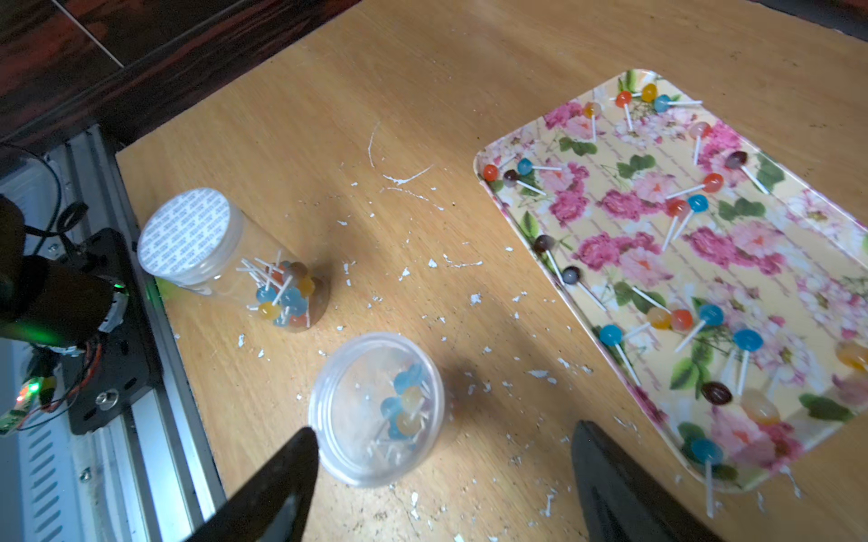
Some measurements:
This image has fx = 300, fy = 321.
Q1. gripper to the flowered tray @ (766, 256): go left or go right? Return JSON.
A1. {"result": "right"}

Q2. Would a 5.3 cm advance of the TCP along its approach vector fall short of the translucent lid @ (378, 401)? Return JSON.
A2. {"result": false}

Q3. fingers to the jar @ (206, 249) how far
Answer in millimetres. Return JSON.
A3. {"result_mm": 154}

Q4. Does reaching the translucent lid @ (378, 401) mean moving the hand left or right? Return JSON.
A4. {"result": "left"}

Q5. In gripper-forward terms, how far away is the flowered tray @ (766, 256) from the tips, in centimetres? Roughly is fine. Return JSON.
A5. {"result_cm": 15}

